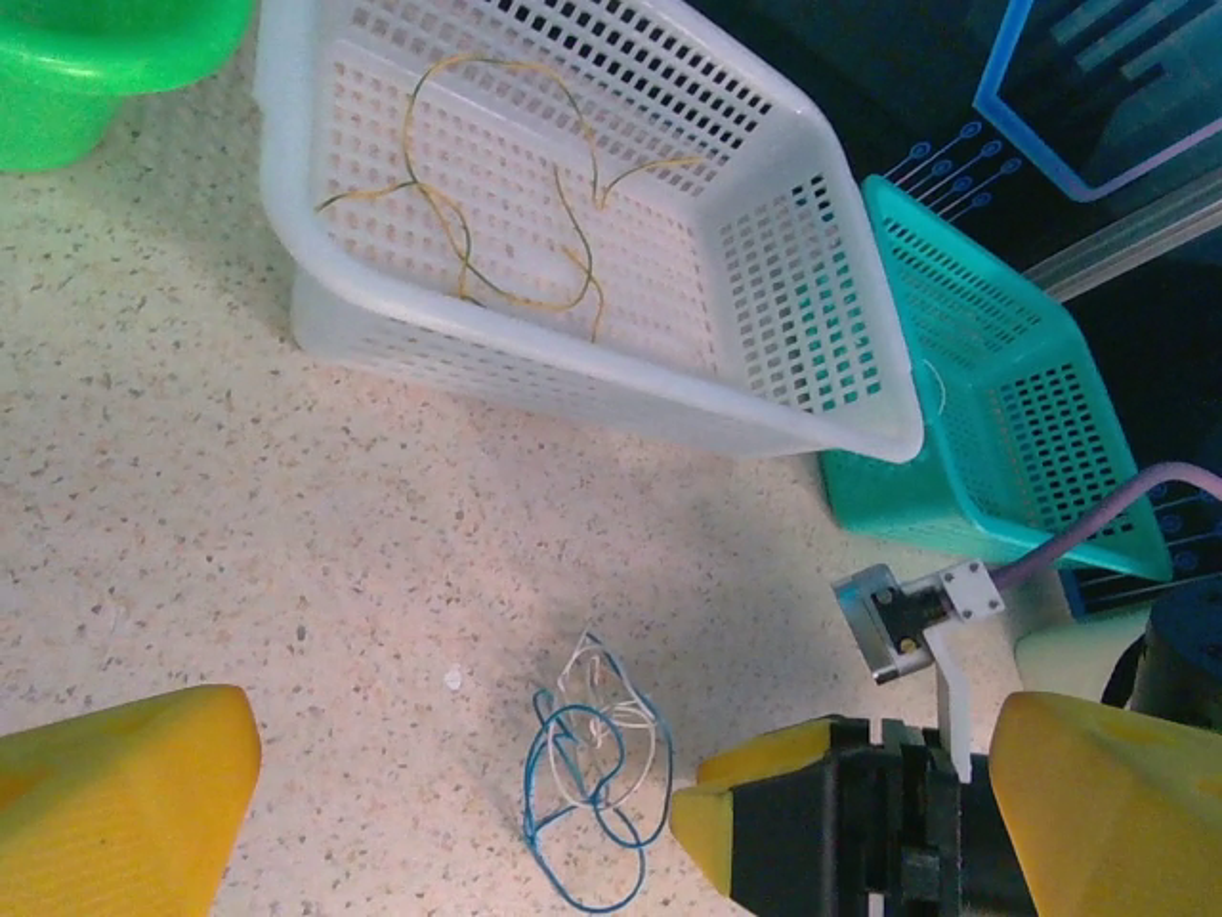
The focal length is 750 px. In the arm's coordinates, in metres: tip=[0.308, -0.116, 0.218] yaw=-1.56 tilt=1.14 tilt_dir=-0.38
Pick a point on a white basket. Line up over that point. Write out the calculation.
White basket: pixel (573, 392)
Where the gripper would land: (210, 816)
Offset right in the image ≈ 0.093 m
Offset up in the image ≈ 0.172 m
Image right, in the arm's axes = (cos(yaw), sin(yaw)) = (cos(-1.56), sin(-1.56)) = (0.011, -1.000)
Image up, in the arm's axes = (-sin(yaw), cos(yaw)) = (1.000, 0.011)
Move = offset right × image right + offset up × image up = 0.093 × (0.011, -1.000) + 0.172 × (1.000, 0.011) = (0.173, -0.091) m
Target = tip + move = (0.308, -0.116) + (0.173, -0.091) = (0.481, -0.207) m
Length of the move = √(0.173² + (-0.091)²) = 0.195 m
Lined up to begin with (within 0.02 m)? 0.195 ≥ 0.02, so no
